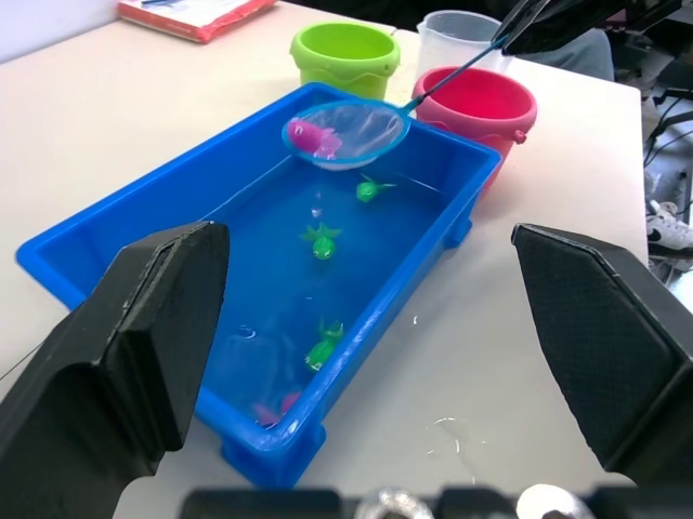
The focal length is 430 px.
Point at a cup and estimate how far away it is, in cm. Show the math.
Pixel: (332, 48)
Edges: (291, 45), (396, 68)
Size in pixels = sqrt((396 - 291)^2 + (68 - 45)^2) = 107 px
True size ≈ 11.5 cm
Depth = focal length * true size / size in pixels = 430 * 11.5 / 107 = 46.2 cm
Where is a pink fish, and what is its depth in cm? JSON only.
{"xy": [318, 141], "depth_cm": 27.5}
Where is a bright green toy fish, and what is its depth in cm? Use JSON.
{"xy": [323, 243], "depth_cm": 32.4}
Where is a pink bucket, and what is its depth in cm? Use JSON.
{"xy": [484, 107], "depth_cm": 42.7}
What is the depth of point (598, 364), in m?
0.069
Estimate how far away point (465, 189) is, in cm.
29.9
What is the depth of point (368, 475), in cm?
21.7
